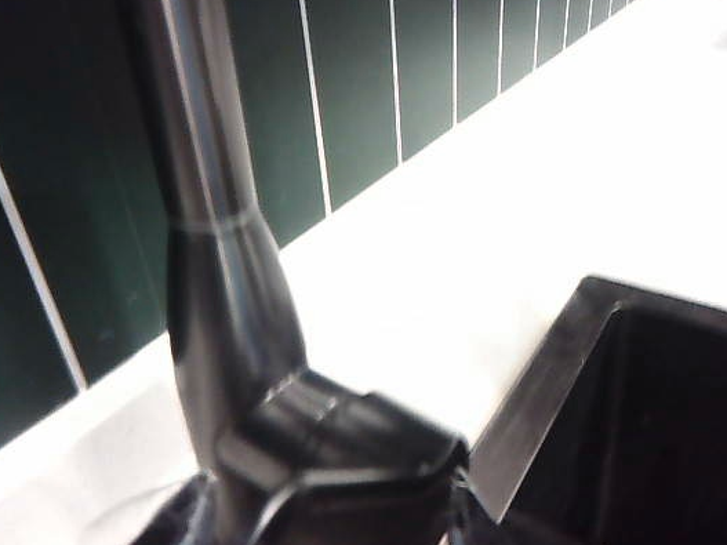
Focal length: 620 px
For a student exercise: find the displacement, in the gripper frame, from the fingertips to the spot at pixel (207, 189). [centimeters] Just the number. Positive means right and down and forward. [-3.8, -1.5, 8.1]
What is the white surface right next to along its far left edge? The dark green tiled wall
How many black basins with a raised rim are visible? There is one, partly in view at the right.
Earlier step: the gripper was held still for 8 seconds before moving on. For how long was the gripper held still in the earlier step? 8 seconds
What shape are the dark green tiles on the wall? They look like tall, narrow rectangles.
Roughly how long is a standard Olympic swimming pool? 50 metres
